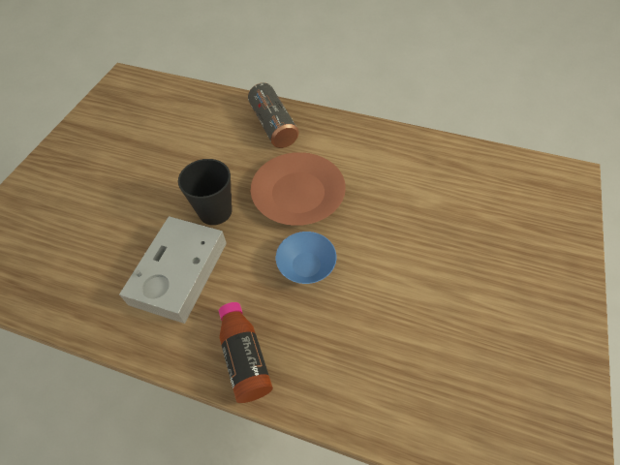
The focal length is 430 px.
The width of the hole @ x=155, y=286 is 4cm.
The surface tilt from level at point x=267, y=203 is 24°.
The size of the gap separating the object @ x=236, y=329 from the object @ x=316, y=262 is 7cm.
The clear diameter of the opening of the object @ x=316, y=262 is 9cm.
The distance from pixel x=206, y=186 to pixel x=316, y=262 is 22cm.
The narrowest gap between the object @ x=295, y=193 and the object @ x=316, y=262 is 2cm.
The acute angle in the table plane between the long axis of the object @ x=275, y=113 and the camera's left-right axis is 66°.
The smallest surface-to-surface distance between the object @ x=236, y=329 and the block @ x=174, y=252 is 5cm.
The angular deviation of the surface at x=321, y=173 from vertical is 65°.
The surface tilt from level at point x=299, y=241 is 46°.
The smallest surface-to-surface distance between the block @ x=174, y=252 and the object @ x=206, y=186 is 2cm.
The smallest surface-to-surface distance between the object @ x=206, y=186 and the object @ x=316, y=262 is 11cm.
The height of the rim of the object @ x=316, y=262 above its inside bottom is 2cm.
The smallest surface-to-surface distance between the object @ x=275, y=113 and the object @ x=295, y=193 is 3cm.
